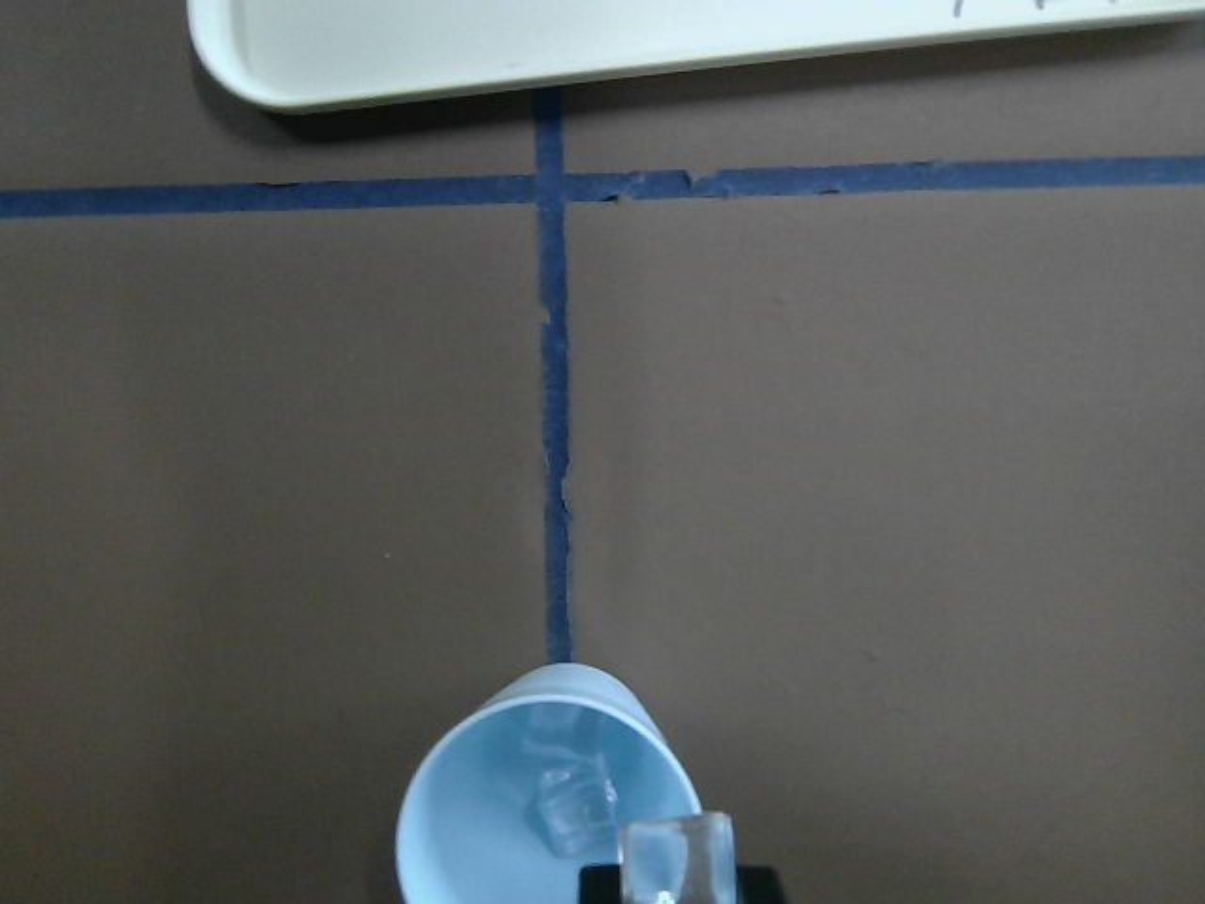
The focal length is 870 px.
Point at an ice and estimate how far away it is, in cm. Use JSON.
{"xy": [674, 861], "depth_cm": 14.9}
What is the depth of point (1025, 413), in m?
0.298
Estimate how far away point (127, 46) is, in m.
0.309
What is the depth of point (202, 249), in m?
0.307
